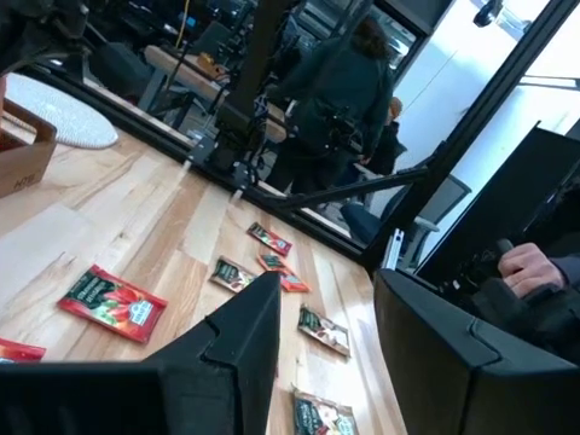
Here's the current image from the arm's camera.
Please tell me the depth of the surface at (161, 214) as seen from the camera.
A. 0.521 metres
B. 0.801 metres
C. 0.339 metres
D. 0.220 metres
A
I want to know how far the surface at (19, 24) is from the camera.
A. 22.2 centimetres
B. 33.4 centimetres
B
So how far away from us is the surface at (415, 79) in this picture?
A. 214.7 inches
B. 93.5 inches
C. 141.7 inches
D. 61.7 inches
C
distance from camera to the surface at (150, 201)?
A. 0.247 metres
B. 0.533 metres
B
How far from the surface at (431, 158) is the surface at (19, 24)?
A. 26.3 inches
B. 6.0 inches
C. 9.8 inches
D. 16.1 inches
A
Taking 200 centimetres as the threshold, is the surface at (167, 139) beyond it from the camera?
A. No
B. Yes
A
